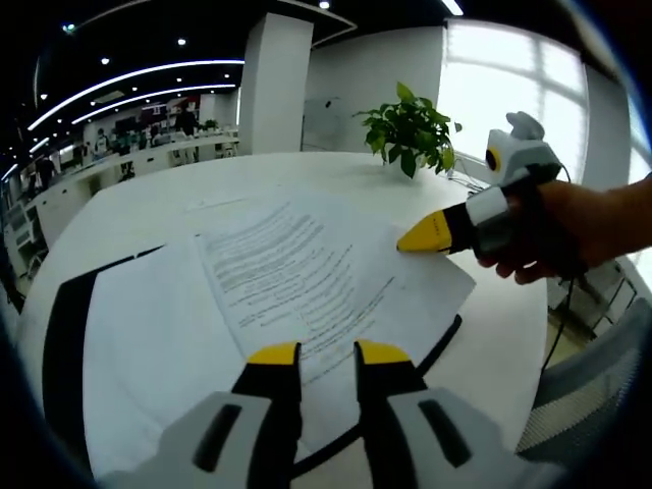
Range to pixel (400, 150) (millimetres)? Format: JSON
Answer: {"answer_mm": 655}
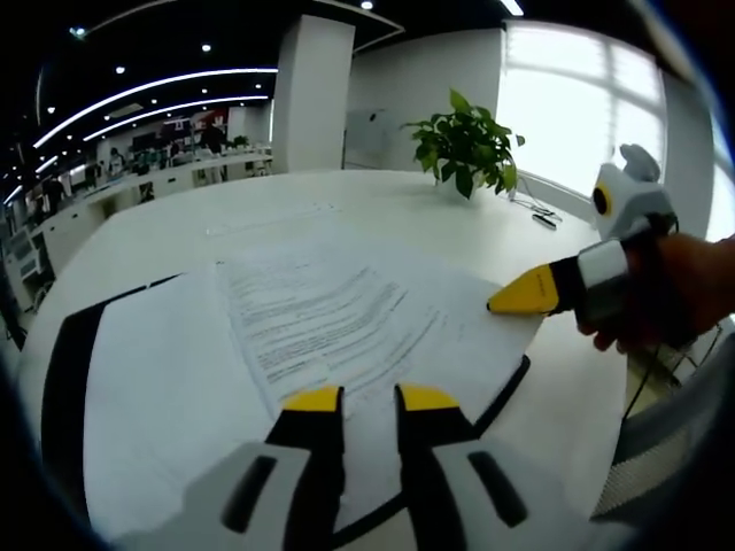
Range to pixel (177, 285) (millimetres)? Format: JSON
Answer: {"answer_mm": 215}
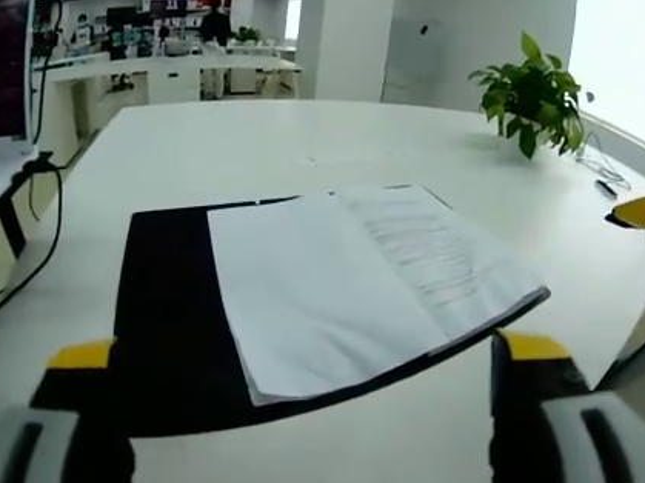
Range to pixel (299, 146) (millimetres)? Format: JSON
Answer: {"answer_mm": 686}
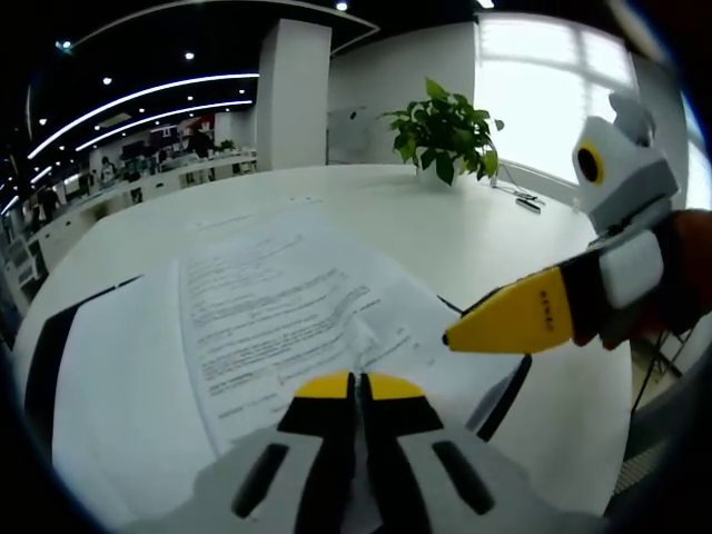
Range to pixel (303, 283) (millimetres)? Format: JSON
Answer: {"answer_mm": 197}
